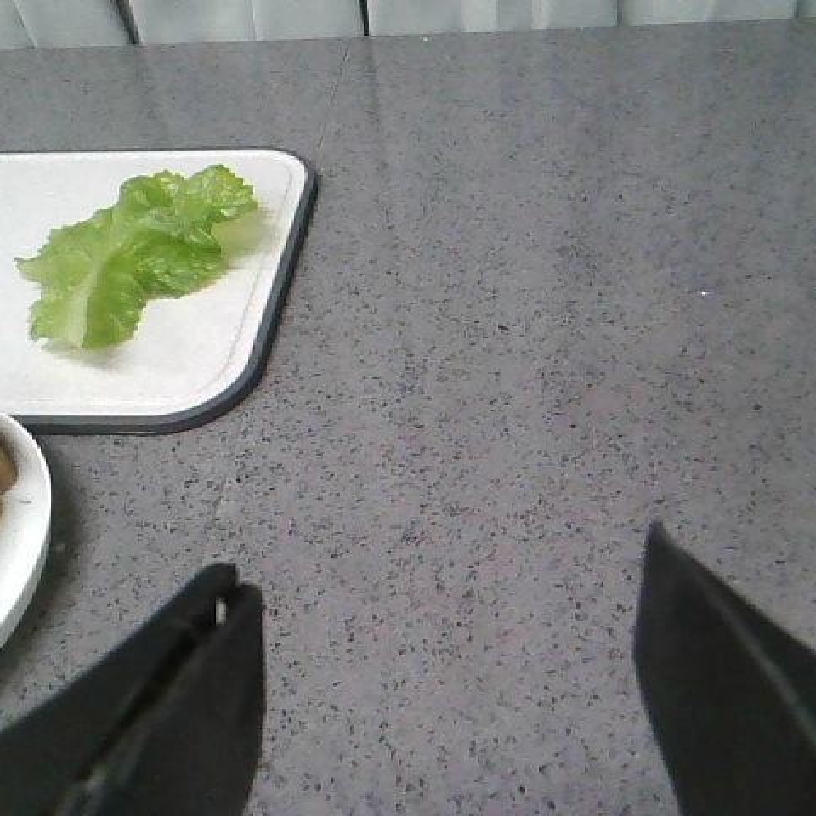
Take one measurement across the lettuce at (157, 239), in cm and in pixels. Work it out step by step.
Real size ~ 14.0 cm
Edges: (29, 326), (243, 182)
Size in pixels = sqrt((243 - 29)**2 + (326 - 182)**2) = 258 px
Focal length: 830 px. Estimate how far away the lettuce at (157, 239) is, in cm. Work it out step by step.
Depth = focal length * real size / size in pixels = 830 * 14.0 / 258 = 45.0 cm
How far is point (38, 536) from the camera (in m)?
0.34
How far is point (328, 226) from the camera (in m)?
0.50
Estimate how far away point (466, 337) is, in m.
0.42
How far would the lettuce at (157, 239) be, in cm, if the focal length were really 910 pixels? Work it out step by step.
Depth = focal length * real size / size in pixels = 910 * 14.0 / 258 = 49.4 cm
